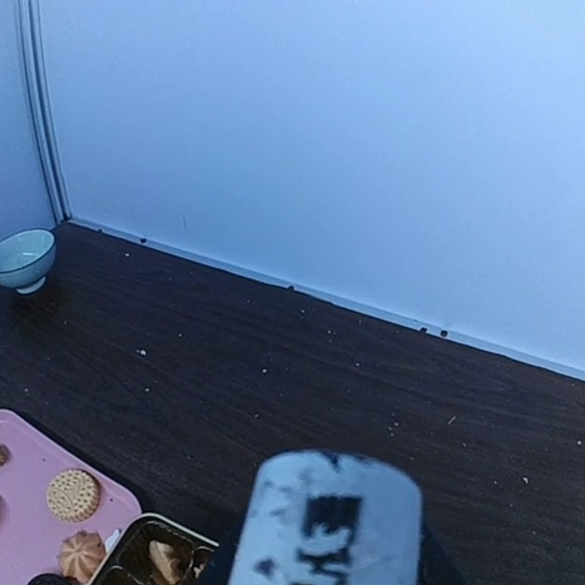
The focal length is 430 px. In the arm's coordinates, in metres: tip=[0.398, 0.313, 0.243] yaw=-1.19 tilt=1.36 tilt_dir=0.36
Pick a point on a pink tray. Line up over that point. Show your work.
Pink tray: pixel (24, 538)
Spot straight below the gripper: (331, 525)
Offset right in the picture ≈ -0.237 m
Offset up in the picture ≈ 0.045 m, ignoring height (the point only appears below the landing spot because of the viewpoint)
Picture right, in the arm's axes = (cos(yaw), sin(yaw)) = (cos(-1.19), sin(-1.19)) = (0.372, -0.928)
Picture up, in the arm's axes = (-sin(yaw), cos(yaw)) = (0.928, 0.372)
Move = offset right * picture right + offset up * picture up = -0.237 * (0.372, -0.928) + 0.045 * (0.928, 0.372) = (-0.046, 0.237) m
New position = tip + move = (0.398, 0.313) + (-0.046, 0.237) = (0.352, 0.550) m
Length of the move = sqrt((-0.046)^2 + 0.237^2) = 0.241 m
Already lined up (within 0.02 m)? 0.241 >= 0.02, so no
